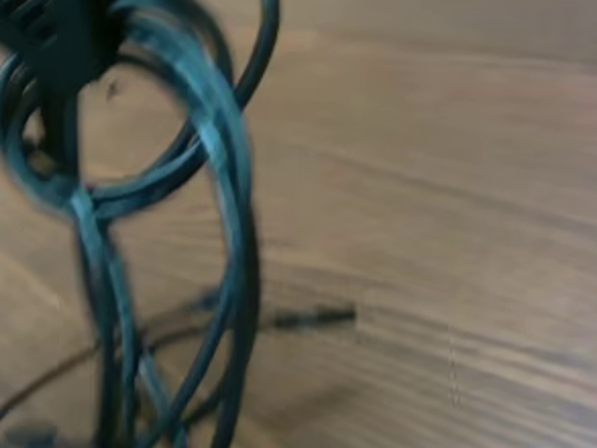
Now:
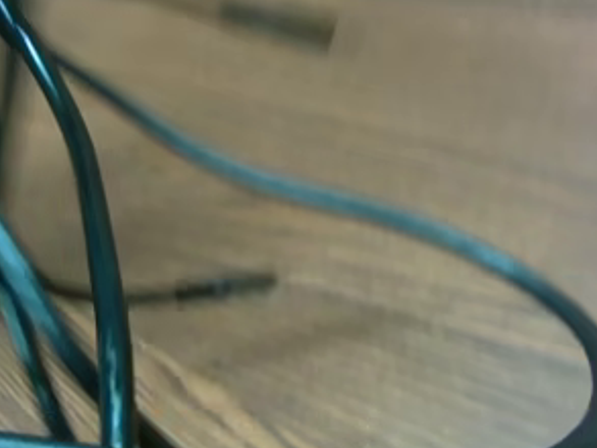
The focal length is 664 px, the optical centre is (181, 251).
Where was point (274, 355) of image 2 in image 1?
[308, 391]
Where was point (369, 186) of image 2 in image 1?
[402, 232]
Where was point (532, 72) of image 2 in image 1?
[560, 127]
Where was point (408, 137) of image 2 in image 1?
[439, 186]
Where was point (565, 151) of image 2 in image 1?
[592, 205]
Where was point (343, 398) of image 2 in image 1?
[375, 435]
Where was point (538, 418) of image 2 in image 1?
out of view
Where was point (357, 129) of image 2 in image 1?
[390, 176]
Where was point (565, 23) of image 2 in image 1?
[592, 81]
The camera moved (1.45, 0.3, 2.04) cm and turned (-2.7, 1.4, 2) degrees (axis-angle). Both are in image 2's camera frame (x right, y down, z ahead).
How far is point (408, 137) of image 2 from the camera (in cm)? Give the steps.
In image 1: (439, 186)
Lens distortion: small
With the camera's turn undone = (439, 186) rotated by (2.7, -1.4, -2) degrees = (419, 146)
Shift in x = 419 - 408 = 11 px
Pixels from centre = 419 - 181 = 238 px
Depth = (focal length * move right - pixels from centre * move ahead) / shift = (664 * 1.45 - 238 * 2.04) / 11 = (962.8 - 485.52) / 11 = 477.28 / 11 = 43.4 cm
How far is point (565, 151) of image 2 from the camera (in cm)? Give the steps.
In image 1: (592, 205)
Lens distortion: small
With the camera's turn undone = (592, 205) rotated by (2.7, -1.4, -2) degrees = (569, 160)
Shift in y = 160 - 151 = 9 px, too small to triangulate
Estimated depth ≈ 37.7 cm
